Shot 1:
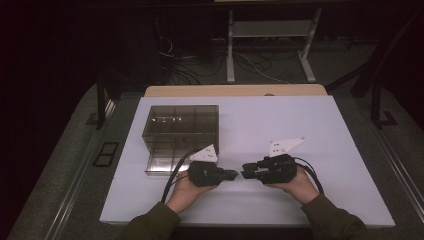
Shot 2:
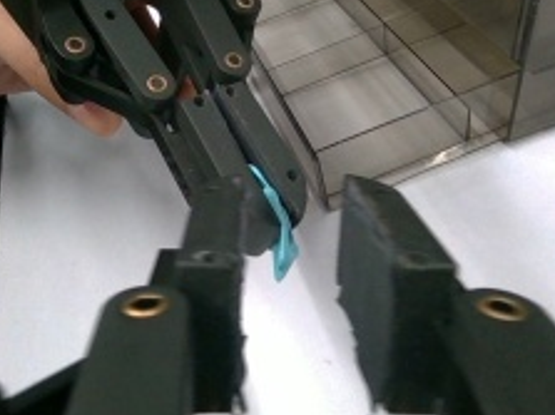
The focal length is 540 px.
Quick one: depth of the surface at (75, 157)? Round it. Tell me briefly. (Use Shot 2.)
Approximately 10 inches.
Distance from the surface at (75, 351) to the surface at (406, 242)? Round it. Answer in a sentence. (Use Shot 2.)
I get 6 inches.
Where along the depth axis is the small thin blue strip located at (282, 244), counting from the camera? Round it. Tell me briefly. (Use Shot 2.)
5 inches.
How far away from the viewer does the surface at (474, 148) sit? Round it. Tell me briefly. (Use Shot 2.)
9 inches.
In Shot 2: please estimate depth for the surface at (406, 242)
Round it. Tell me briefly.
Roughly 3 inches from the viewpoint.
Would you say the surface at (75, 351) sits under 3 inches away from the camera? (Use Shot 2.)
No.
